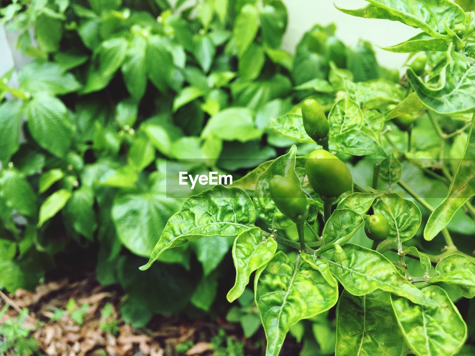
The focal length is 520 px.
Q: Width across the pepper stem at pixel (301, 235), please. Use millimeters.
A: The pepper stem at pixel (301, 235) has a width of 3 millimetres.
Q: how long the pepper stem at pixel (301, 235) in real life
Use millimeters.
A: The overall length of the pepper stem at pixel (301, 235) works out to 12 millimetres.
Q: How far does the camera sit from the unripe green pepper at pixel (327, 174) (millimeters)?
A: The depth at the unripe green pepper at pixel (327, 174) is 211 millimetres.
